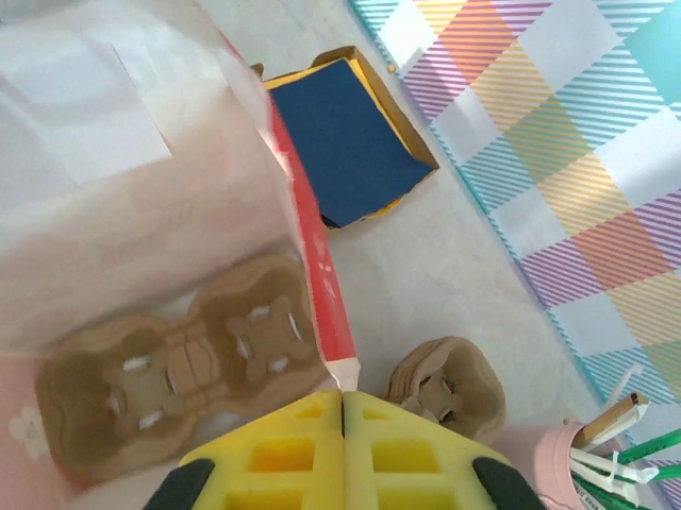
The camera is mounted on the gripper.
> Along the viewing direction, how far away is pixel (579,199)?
The estimated depth of pixel (579,199) from the camera is 55.7 cm.
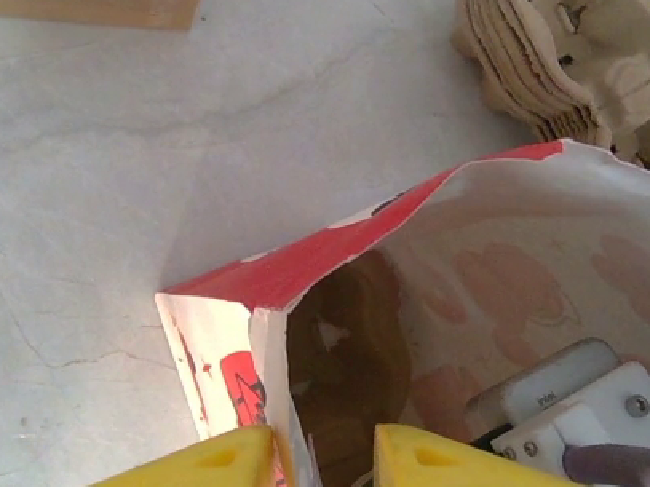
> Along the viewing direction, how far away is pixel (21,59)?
The estimated depth of pixel (21,59) from the camera is 32.1 cm.
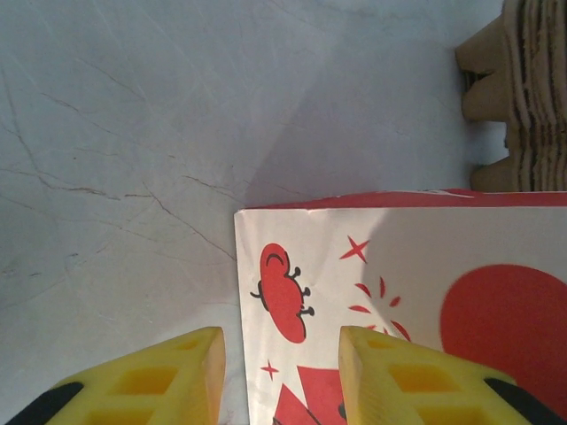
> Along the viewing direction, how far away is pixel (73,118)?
The estimated depth of pixel (73,118) from the camera is 11.5 cm.
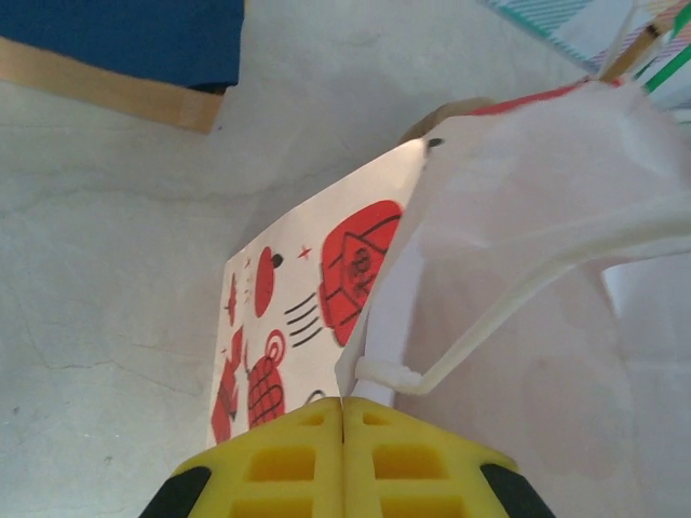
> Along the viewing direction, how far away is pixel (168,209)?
The estimated depth of pixel (168,209) from the camera is 31.0 cm.
